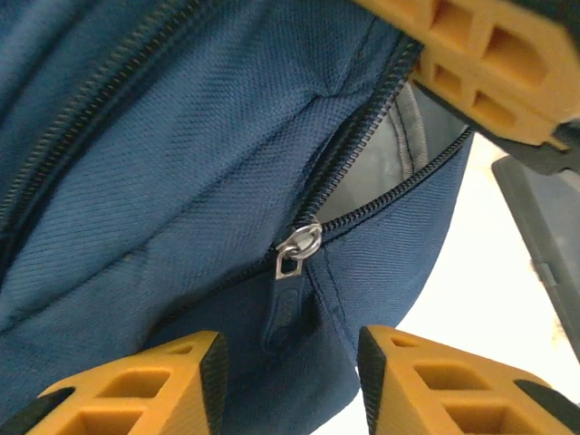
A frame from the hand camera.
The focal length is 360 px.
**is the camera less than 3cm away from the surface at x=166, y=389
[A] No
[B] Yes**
[A] No

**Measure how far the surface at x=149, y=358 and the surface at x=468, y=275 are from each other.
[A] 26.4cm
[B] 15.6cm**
[A] 26.4cm

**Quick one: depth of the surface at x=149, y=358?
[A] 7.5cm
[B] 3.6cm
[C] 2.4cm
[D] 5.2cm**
[A] 7.5cm

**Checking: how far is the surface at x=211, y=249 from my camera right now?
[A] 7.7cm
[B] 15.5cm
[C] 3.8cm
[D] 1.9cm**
[A] 7.7cm

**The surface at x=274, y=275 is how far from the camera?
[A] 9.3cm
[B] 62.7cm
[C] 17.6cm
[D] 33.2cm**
[A] 9.3cm

